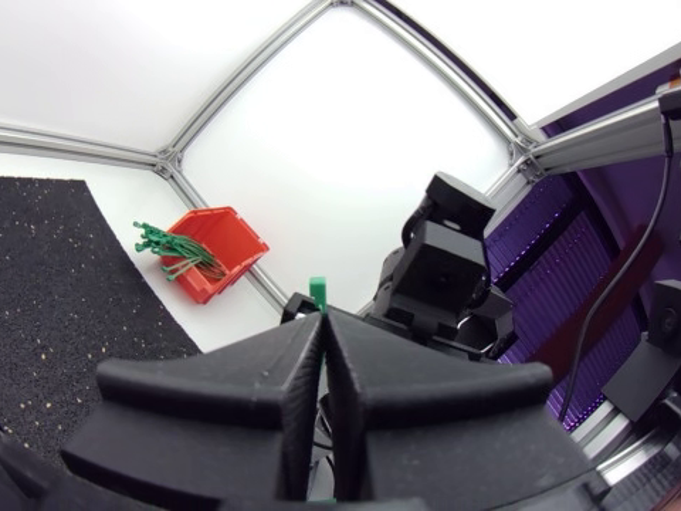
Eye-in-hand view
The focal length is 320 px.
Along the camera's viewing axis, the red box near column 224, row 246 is 0.727 metres out.
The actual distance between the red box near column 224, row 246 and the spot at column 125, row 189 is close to 0.279 metres.
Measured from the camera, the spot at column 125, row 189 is 0.608 metres away.
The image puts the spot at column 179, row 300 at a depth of 0.539 metres.
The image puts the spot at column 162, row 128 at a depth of 0.732 metres.
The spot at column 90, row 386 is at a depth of 0.262 metres.
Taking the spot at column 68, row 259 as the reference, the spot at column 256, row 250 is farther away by 0.382 metres.
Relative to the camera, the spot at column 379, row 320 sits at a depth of 0.189 metres.
